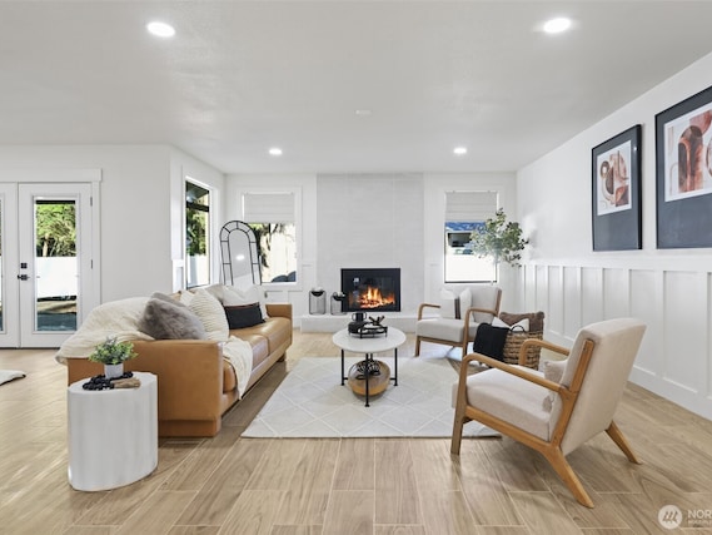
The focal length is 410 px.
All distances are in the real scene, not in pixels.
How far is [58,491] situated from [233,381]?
1.06 m

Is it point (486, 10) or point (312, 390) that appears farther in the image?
point (312, 390)

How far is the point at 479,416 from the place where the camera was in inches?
90.8

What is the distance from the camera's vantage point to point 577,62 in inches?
115

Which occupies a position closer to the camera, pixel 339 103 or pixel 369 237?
pixel 339 103

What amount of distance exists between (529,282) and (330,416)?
426 cm

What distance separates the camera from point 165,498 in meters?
2.08

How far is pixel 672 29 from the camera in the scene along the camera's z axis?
2487 mm

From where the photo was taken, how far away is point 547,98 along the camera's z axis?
3.58 metres

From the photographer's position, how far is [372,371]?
3.45 metres

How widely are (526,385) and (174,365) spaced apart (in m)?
2.21

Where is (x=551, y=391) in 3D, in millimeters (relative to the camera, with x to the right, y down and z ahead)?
(1052, 667, 2142)

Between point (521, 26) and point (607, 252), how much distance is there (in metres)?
2.61

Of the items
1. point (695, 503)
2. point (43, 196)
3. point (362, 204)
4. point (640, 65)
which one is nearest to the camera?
point (695, 503)

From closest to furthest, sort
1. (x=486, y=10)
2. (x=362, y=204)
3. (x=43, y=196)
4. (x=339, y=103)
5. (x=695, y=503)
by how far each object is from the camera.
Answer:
(x=695, y=503), (x=486, y=10), (x=339, y=103), (x=43, y=196), (x=362, y=204)

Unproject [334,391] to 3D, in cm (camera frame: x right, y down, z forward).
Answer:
(-18, 109, 358)

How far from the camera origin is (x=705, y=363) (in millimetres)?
2847

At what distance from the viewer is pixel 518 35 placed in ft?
8.44

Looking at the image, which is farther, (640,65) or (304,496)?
(640,65)

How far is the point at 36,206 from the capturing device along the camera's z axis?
18.0 feet

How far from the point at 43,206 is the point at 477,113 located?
5.53 m

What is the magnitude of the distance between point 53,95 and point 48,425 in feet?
9.18

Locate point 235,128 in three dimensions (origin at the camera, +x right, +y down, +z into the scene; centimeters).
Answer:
(-133, -154, 456)
